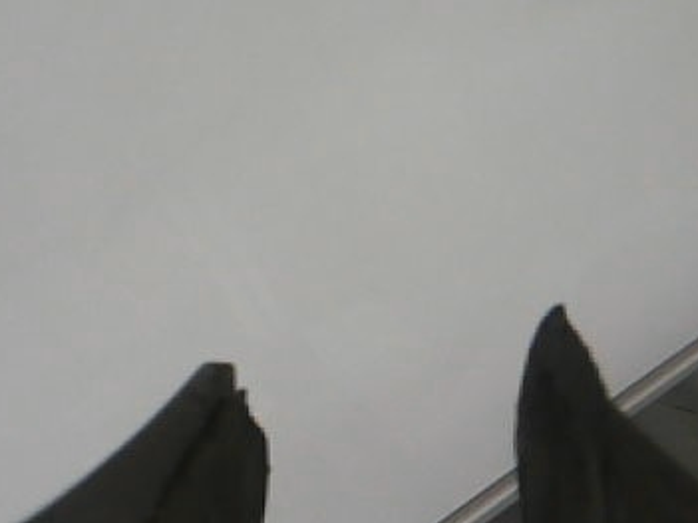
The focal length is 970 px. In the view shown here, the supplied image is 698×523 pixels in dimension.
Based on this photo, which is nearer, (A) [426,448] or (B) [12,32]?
(B) [12,32]

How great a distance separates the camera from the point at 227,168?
1.274 ft

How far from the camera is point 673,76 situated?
486 millimetres

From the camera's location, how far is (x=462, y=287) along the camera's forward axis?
18.18 inches

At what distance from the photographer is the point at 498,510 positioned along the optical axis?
0.511 meters

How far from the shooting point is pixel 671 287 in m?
0.530

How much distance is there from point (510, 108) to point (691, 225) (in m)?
0.146

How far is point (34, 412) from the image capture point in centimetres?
38.0

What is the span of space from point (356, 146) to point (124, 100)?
0.101 m

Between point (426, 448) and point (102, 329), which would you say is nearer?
point (102, 329)

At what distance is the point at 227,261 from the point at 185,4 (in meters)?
0.103

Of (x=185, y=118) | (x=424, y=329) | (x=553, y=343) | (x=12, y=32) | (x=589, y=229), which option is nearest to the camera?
(x=553, y=343)

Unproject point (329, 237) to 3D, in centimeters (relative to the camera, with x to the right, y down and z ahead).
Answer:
(-0.9, -1.0, 41.9)

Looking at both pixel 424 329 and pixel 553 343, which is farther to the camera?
pixel 424 329

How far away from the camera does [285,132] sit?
395 millimetres

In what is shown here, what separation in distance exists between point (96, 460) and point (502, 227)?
0.208 metres

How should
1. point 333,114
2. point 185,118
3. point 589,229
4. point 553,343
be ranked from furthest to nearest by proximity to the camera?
point 589,229 > point 333,114 > point 185,118 > point 553,343

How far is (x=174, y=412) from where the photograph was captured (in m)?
0.106

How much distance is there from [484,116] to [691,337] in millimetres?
204

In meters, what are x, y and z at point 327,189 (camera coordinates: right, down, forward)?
(-0.009, -0.030, 0.412)

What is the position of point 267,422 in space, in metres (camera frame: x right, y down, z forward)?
(-0.035, 0.070, 0.431)

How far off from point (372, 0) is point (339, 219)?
0.306 feet

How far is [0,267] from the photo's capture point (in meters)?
0.358
